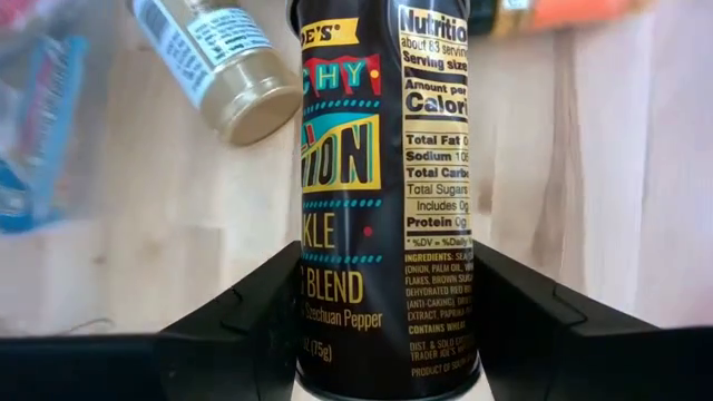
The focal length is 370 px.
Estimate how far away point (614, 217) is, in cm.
22.3
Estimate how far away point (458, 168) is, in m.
0.083
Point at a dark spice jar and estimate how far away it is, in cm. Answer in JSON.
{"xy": [384, 167], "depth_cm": 7.7}
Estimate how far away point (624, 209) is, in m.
0.223
